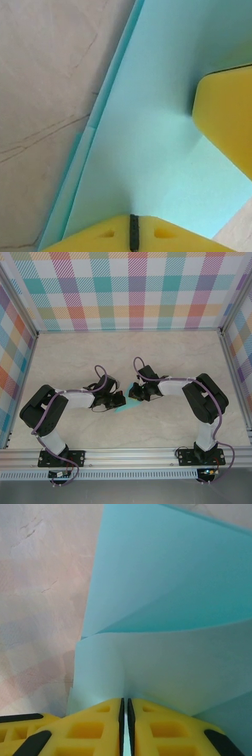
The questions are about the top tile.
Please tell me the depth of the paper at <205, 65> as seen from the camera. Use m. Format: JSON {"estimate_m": 0.100}
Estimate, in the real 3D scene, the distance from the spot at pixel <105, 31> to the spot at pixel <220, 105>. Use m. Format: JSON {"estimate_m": 0.035}
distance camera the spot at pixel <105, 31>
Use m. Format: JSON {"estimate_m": 0.078}
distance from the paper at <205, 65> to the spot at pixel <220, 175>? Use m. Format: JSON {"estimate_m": 0.042}
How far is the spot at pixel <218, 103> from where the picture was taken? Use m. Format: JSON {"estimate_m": 0.087}
